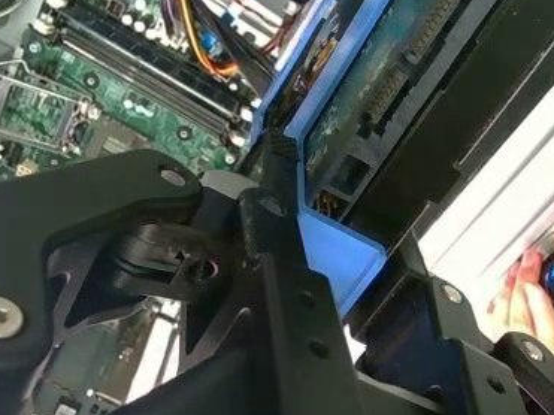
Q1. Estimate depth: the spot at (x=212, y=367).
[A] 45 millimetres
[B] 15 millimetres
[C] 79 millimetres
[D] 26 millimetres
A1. C

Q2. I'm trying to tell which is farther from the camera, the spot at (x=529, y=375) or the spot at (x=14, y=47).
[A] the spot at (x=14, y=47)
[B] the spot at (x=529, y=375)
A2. A

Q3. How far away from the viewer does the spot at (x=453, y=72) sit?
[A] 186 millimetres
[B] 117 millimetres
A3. B

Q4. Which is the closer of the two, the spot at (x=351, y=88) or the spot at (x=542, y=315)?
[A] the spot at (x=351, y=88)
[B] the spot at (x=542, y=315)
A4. A

